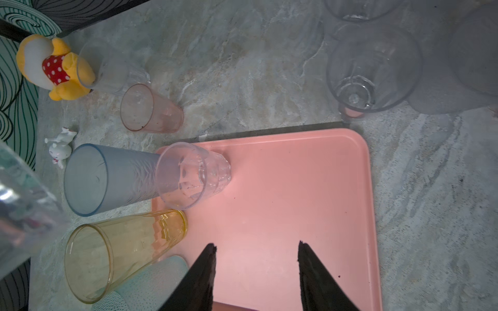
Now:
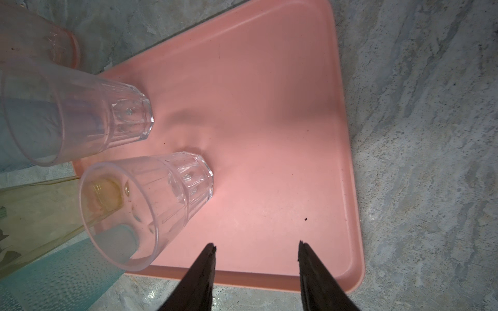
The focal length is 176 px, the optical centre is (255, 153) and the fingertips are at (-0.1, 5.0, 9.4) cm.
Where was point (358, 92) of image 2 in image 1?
[381, 195]
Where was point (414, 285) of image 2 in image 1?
out of view
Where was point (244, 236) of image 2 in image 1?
[288, 283]
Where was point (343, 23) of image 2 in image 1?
[372, 153]
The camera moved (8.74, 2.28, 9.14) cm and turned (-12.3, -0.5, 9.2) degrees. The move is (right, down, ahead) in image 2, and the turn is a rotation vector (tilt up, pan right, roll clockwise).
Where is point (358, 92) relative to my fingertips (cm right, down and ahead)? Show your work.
Same point in image 1: (381, 195)
Lens distortion: small, but non-square pixels can throw off triangulation
Depth by eye ≈ 14.9 cm
Right of the camera ≈ 8.7 cm
Down from the camera ≈ -4.8 cm
Offset = (right, down, depth) - fingertips = (8.7, -4.8, 14.9) - (-0.1, 5.0, 9.4) = (8.8, -9.8, 5.5) cm
Would the fingertips close on that exact spot? no
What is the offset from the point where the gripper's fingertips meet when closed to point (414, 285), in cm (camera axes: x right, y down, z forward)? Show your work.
Same point in image 1: out of view, so can't triangulate
Depth by eye ≈ 16.2 cm
Right of the camera ≈ 14.7 cm
Down from the camera ≈ 11.5 cm
Offset = (right, down, depth) - fingertips = (14.7, 11.5, 16.2) - (-0.1, 5.0, 9.4) = (14.8, 6.5, 6.8) cm
Would the fingertips close on that exact spot? no
